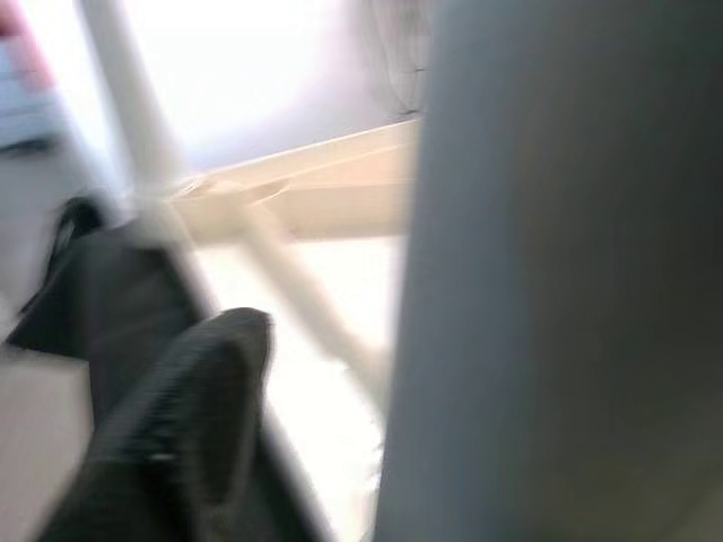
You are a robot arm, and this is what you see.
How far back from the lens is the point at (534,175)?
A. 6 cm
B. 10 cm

B. 10 cm

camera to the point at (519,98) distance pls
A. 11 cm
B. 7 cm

A. 11 cm

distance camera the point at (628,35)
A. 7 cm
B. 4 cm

A. 7 cm

